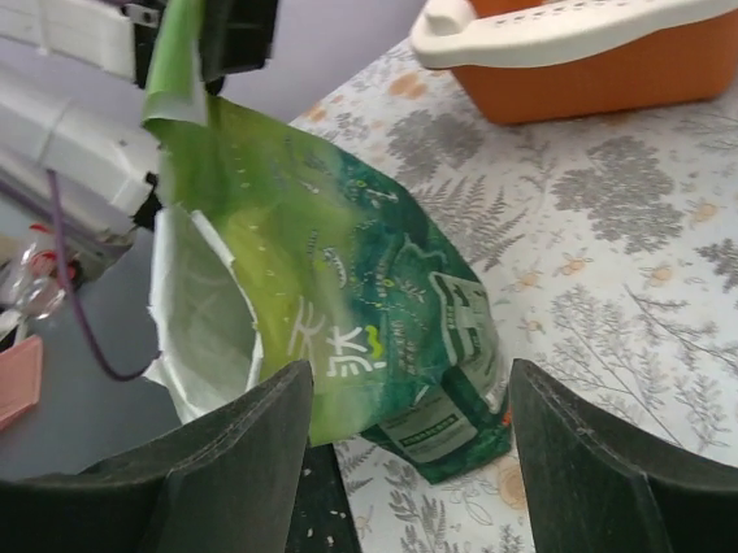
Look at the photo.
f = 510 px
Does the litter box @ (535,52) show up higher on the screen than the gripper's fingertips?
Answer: Yes
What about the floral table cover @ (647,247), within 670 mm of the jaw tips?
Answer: Yes
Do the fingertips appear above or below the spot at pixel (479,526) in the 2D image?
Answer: Above
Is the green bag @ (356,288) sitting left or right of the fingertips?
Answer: Left
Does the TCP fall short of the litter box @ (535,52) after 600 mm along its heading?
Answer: No
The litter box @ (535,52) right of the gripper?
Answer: Yes
